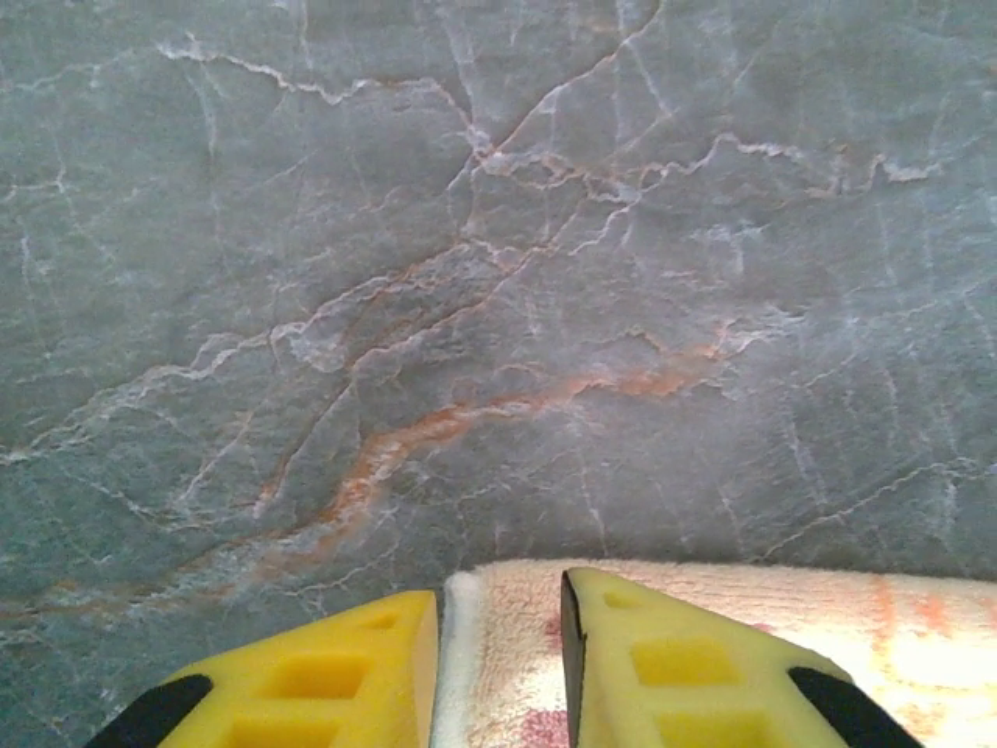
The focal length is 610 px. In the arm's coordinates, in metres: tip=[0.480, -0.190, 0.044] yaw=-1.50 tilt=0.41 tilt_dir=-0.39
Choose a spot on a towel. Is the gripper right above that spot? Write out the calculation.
Towel: pixel (915, 638)
Going straight down, the gripper lands at: (473, 542)
Error right in the image ~ 0.091 m
Error up in the image ~ -0.023 m
Image right, in the arm's axes = (cos(yaw), sin(yaw)) = (cos(-1.50), sin(-1.50)) = (0.071, -0.997)
Image up, in the arm's axes = (-sin(yaw), cos(yaw)) = (0.997, 0.071)
Move = error right * image right + error up * image up = 0.091 * (0.071, -0.997) + (-0.023) * (0.997, 0.071) = (-0.016, -0.092) m
Target = tip + move = (0.480, -0.190) + (-0.016, -0.092) = (0.464, -0.282) m
Distance to move = sqrt((-0.016)**2 + (-0.092)**2) = 0.093 m
Lined up (within 0.02 m)? 0.093 >= 0.02, so no
